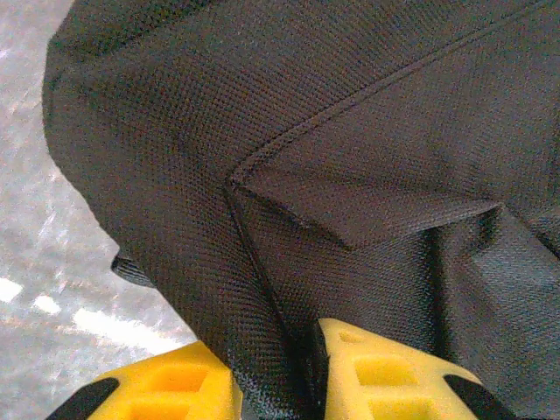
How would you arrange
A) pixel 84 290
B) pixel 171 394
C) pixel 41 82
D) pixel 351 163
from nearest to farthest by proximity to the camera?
pixel 171 394 < pixel 351 163 < pixel 41 82 < pixel 84 290

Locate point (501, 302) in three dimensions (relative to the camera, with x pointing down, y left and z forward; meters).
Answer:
(0.040, -0.099, 0.150)

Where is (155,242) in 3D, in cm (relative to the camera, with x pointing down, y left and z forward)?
(0.7, 2.7, 7.8)

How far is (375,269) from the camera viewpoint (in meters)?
0.126

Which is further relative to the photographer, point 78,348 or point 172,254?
point 78,348

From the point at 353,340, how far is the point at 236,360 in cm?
2.7

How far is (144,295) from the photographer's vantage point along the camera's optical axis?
0.653ft

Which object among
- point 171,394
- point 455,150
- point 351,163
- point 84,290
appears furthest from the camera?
point 84,290

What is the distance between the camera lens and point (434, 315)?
5.44 inches

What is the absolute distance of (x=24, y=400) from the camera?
0.192 m

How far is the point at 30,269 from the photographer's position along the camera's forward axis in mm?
181

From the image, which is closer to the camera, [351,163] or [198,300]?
[198,300]

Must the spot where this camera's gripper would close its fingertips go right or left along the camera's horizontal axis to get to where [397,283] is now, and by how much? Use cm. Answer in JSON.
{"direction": "right", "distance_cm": 4.5}

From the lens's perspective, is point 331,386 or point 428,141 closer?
point 331,386

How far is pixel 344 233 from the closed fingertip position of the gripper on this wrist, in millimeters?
40

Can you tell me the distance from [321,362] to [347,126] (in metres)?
0.078

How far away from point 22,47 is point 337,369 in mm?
197

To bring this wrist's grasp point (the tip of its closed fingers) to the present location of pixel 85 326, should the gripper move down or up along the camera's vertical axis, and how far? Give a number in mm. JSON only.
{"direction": "down", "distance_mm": 31}

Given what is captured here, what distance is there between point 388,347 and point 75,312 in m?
0.181

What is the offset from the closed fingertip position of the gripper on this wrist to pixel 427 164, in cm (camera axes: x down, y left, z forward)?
(-5.4, -6.1, 4.7)

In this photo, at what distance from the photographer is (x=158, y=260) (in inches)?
3.09

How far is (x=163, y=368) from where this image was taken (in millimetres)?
70

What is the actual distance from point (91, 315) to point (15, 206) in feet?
0.231

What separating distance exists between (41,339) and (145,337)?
5.4 centimetres

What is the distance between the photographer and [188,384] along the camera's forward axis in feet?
0.234

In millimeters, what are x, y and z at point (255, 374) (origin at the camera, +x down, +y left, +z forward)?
(35, 4, 73)

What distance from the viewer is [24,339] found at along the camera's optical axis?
186mm
